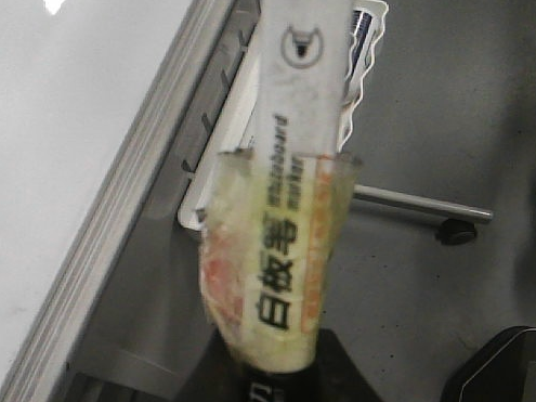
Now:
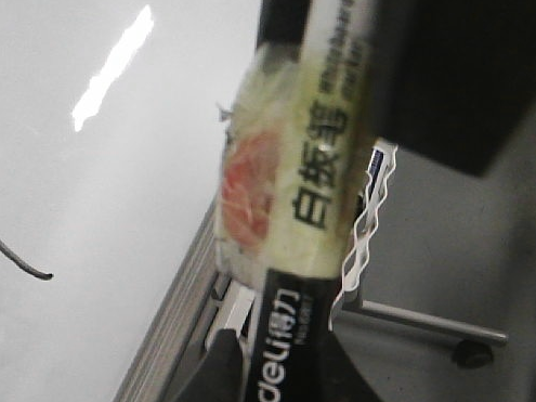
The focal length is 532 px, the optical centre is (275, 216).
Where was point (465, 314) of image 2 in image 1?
[451, 195]
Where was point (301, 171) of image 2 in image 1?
moved
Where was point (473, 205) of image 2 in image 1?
[467, 84]
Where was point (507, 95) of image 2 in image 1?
moved
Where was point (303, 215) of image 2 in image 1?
moved
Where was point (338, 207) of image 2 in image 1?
moved
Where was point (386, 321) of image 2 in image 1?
[373, 203]
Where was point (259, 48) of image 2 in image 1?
moved
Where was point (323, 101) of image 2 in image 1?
moved
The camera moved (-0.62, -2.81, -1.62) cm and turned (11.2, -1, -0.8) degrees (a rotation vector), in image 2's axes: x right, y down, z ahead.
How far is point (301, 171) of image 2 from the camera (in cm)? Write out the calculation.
Match in image 1: it moved, so can't triangulate
Depth by eye ≈ 9.3 cm
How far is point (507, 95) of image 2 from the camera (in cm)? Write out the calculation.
Match in image 1: it moved, so can't triangulate
Depth by eye ≈ 8.4 cm
